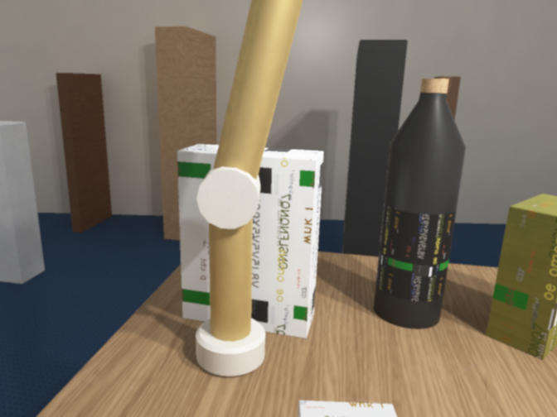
How far back from the lens is the box at (541, 271)? 50.6 cm
Taking depth into account, what's the distance between the box at (541, 271) and pixel (297, 227)? 27.7 cm
What's the straight distance from pixel (423, 263) over to the bottle at (419, 212)? 6.6 cm
How far from the camera would you say the bottle at (419, 212) is? 53.3 cm
What is the depth value of pixel (214, 254)? 44.7 cm
Compute the depth of pixel (385, 88) in camera coordinates. 142.9 cm
Where along the depth axis is pixel (423, 263), counting from the camera? 54.9 cm
